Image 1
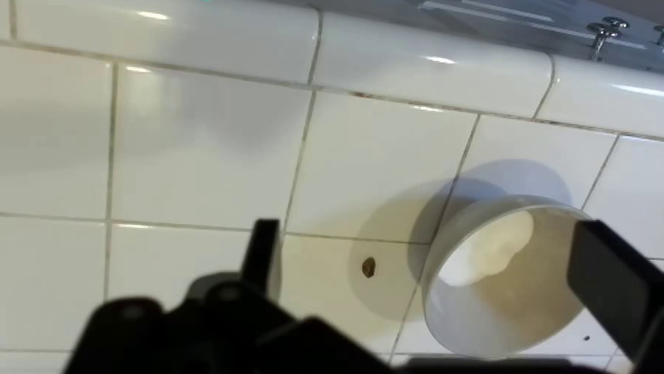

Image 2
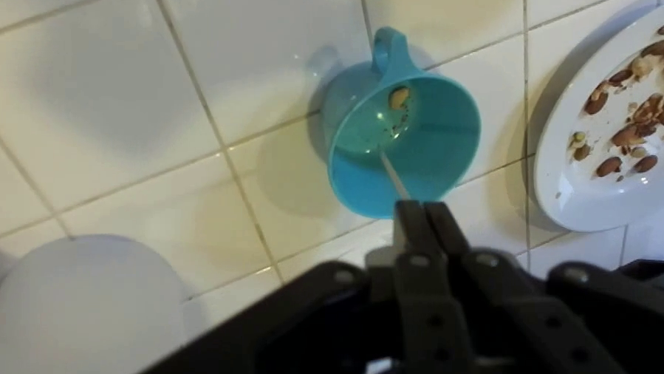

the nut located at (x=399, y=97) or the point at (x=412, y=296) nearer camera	point at (x=412, y=296)
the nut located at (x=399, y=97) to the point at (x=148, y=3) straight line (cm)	16.3
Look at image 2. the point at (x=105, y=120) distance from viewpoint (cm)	31.2
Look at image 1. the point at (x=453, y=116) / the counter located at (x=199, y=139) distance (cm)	16.0
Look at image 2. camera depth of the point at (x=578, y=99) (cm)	40.2
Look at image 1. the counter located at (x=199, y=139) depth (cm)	32.0
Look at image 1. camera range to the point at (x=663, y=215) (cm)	43.2
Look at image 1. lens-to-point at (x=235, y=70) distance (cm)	30.4
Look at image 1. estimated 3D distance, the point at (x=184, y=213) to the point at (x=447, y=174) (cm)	17.6
